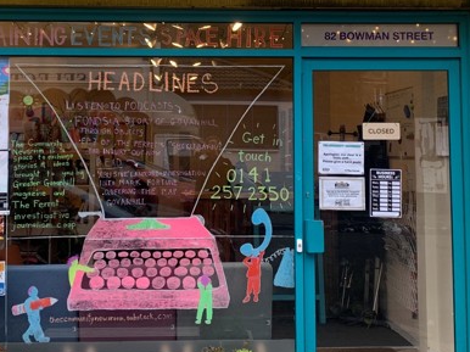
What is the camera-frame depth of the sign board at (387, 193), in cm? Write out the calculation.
Edge pixels: (386, 168), (385, 218)
Actual size parallel to the image plane: about 36.5 cm
Size in the image = sqrt((386 - 385)^2 + (218 - 168)^2) = 50 px
Focal length: about 620 px
Distance = focal length * actual size / size in the image = 620 * 36.5 / 50 = 452.6 cm
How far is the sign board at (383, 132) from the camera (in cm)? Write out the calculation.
Edge pixels: (361, 131), (401, 131)
Actual size parallel to the image plane: about 29.1 cm
Size in the image = 401 - 361 = 40 px
Distance = focal length * actual size / size in the image = 620 * 29.1 / 40 = 451.1 cm
